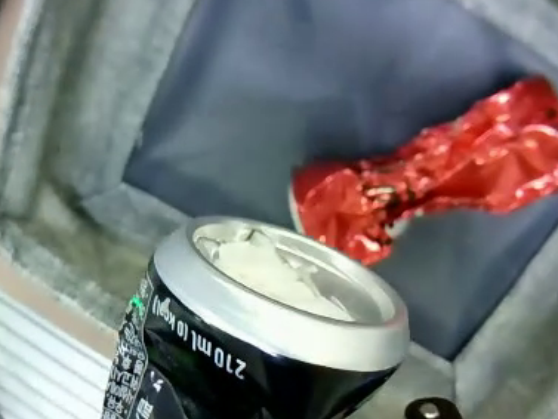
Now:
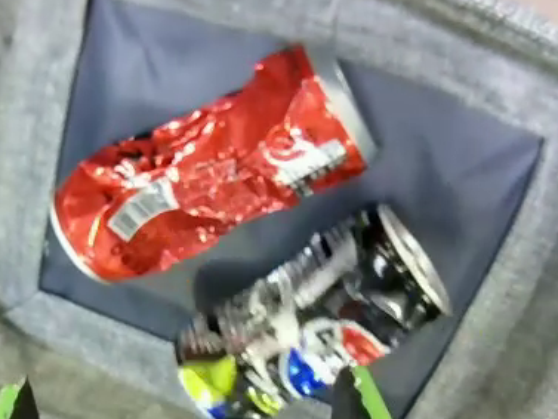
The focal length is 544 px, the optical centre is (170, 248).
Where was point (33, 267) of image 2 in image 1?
[122, 156]
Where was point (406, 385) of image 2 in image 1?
[466, 321]
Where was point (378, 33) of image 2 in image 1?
out of view
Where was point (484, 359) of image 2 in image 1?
[540, 306]
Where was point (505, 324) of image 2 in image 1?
out of view
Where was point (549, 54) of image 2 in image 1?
out of view
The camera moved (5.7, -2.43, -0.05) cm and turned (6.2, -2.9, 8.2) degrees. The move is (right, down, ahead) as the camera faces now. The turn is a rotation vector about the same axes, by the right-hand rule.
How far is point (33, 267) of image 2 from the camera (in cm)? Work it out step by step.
In image 1: (122, 156)
Lens distortion: small
Without the rotation = (122, 156) rotated by (-6.2, 2.9, -8.2) degrees = (142, 221)
Disparity in x = 142 - 33 = 109 px
Pixels from centre = 142 - 170 = -28 px
Depth = (focal length * move right - pixels from centre * move ahead) / disparity = (544 * 5.7 - (-28) * (-0.05)) / 109 = (3100.8 - 1.4) / 109 = 3099.4 / 109 = 28.4 cm
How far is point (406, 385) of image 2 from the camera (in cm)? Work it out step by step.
In image 1: (466, 321)
Lens distortion: too large to triangulate
Depth ~ 23.6 cm
